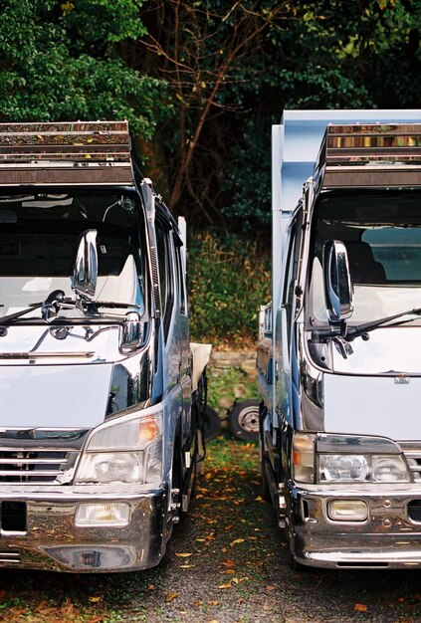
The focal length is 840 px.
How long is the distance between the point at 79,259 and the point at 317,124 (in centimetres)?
298

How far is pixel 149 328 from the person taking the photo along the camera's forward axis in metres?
5.16

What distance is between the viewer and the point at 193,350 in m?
9.58

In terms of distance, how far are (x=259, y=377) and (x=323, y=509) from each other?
13.7 ft

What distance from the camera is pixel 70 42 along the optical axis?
40.3 feet

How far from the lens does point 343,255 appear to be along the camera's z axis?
4.80 m

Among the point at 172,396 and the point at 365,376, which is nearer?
the point at 365,376

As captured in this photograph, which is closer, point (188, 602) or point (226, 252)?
point (188, 602)

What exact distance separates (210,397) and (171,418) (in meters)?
7.35

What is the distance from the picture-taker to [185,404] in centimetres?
712

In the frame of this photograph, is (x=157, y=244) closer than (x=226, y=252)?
Yes

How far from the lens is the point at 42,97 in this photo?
1111 cm

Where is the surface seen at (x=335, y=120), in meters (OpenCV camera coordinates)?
(1.04, -1.58, 6.98)

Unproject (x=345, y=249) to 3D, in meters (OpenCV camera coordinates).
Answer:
(0.81, -0.37, 5.04)

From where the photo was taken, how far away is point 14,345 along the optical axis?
4988 mm

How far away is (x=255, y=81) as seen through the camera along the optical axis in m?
15.5

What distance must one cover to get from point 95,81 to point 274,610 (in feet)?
27.8

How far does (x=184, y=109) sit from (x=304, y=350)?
1106cm

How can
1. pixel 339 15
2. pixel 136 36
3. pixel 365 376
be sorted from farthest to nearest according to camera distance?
pixel 339 15
pixel 136 36
pixel 365 376

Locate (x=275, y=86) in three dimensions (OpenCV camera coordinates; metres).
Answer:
(1.20, -4.18, 15.62)

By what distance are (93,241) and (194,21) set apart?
35.4ft

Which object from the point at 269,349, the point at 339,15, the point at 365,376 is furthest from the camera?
the point at 339,15

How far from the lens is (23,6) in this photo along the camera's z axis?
10.7 m
